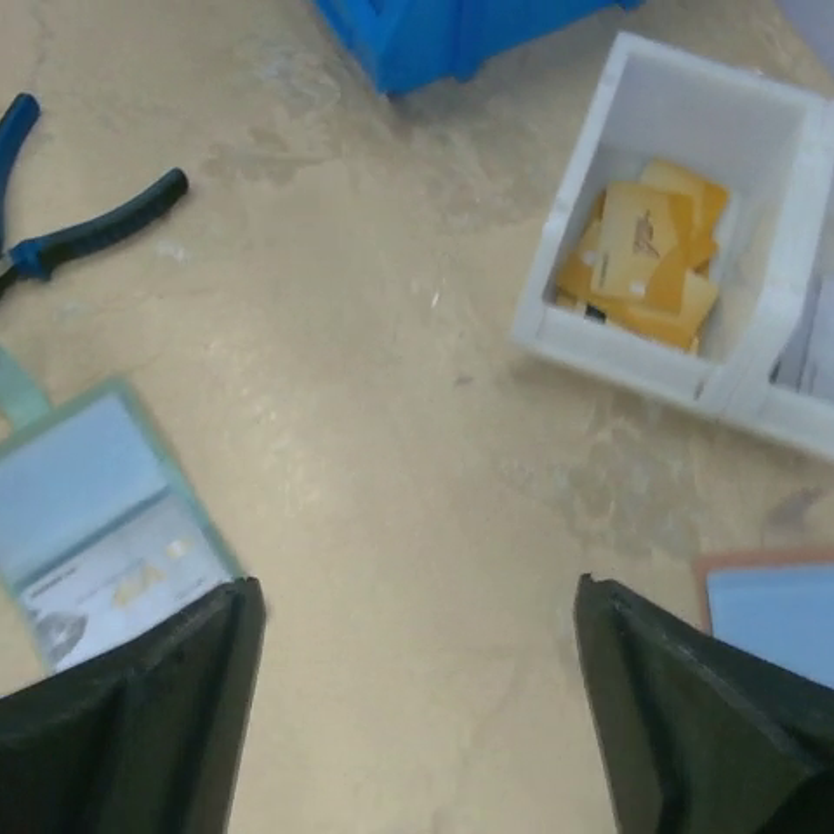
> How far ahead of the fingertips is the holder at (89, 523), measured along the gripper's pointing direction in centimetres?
17.0
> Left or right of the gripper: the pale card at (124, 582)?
left
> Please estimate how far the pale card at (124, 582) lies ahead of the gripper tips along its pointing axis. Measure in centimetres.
14.2
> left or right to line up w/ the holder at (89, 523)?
left
